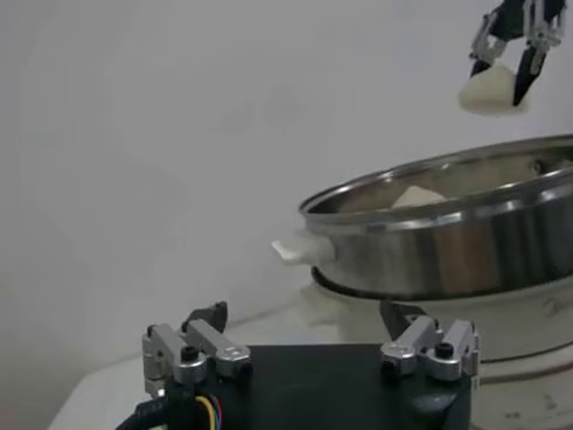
larger camera distance the surface at (444, 133) or the surface at (347, 337): the surface at (444, 133)
the surface at (336, 90) depth (from camera): 68.8 centimetres
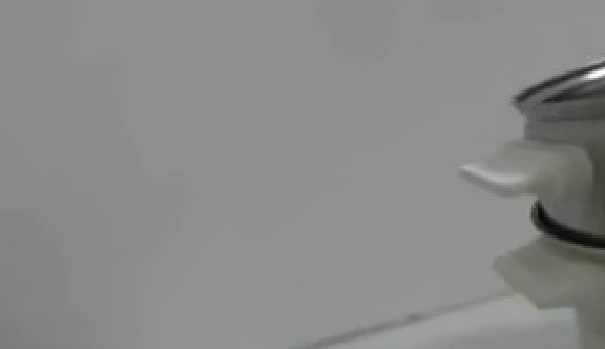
larger camera distance the surface at (572, 280) or the surface at (305, 322): the surface at (305, 322)
the surface at (248, 215) depth (from camera): 69.7 centimetres
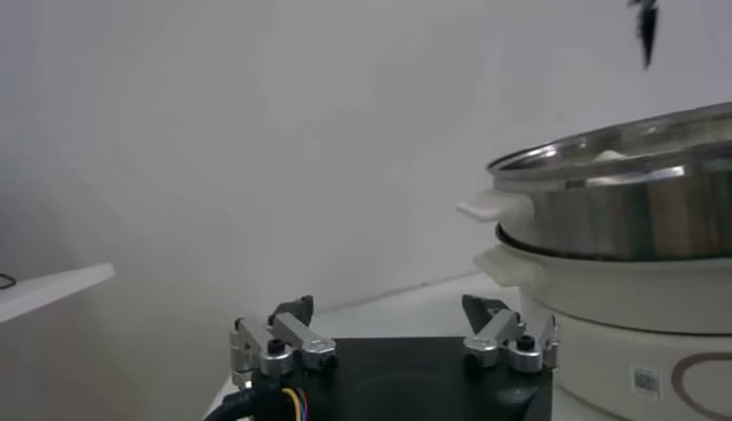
larger camera distance the surface at (645, 384) or the surface at (464, 111): the surface at (464, 111)
the surface at (311, 272) depth (from camera): 69.6 centimetres
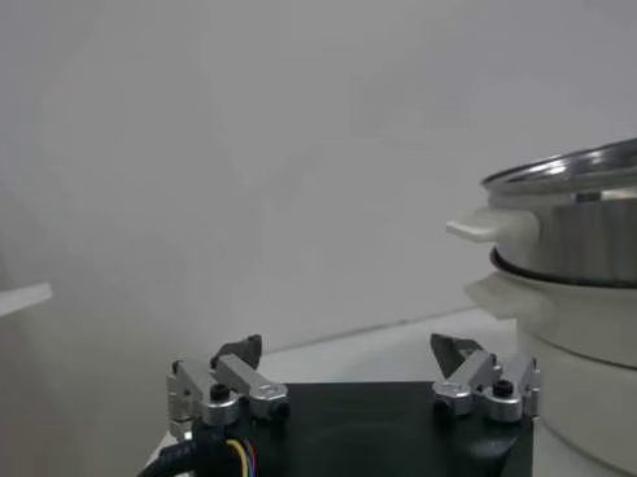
larger camera distance the surface at (90, 126) or the surface at (627, 394): the surface at (90, 126)
the surface at (616, 296) depth (from camera): 26.0 centimetres
